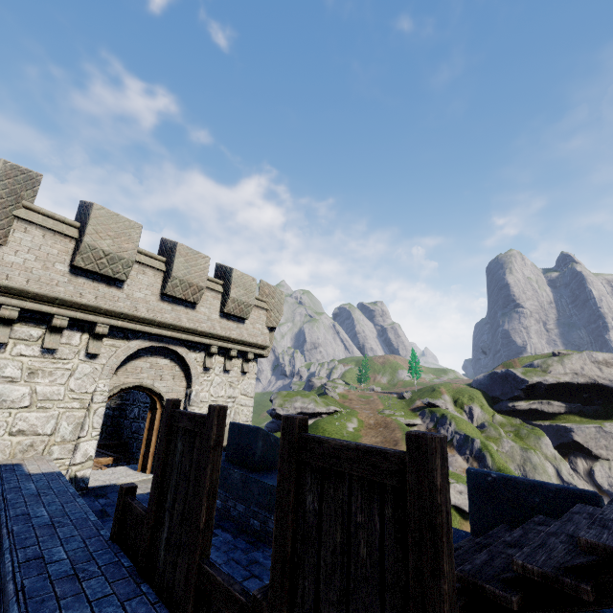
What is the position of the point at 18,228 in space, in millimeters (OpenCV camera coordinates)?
(-6915, -1875, 7363)

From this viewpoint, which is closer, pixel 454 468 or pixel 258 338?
pixel 258 338

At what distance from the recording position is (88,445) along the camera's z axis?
326 inches

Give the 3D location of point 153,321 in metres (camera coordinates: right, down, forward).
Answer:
(-4.91, 0.48, 9.85)

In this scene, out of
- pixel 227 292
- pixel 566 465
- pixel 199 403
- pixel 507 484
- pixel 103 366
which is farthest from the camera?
pixel 566 465

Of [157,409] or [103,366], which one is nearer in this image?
[103,366]

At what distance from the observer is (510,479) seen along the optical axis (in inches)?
151

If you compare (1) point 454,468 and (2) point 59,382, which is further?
(1) point 454,468

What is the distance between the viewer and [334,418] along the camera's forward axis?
52062 mm

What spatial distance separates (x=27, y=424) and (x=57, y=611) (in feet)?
22.4

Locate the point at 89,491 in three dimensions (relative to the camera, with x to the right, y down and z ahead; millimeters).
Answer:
(-5817, 4970, 8219)

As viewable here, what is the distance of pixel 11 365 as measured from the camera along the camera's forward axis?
7348 mm

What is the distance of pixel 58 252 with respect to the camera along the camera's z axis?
26.2ft

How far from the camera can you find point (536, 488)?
12.0ft

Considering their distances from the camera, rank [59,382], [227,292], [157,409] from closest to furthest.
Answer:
[59,382]
[157,409]
[227,292]

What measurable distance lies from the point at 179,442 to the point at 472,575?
276cm

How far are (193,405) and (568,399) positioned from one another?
248 ft

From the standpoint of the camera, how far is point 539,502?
3.60 meters

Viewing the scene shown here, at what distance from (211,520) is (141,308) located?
27.5 ft

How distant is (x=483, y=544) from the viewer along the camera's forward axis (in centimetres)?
275

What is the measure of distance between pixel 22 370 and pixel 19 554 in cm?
576

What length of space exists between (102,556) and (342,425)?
4969cm

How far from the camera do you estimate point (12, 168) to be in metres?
7.12
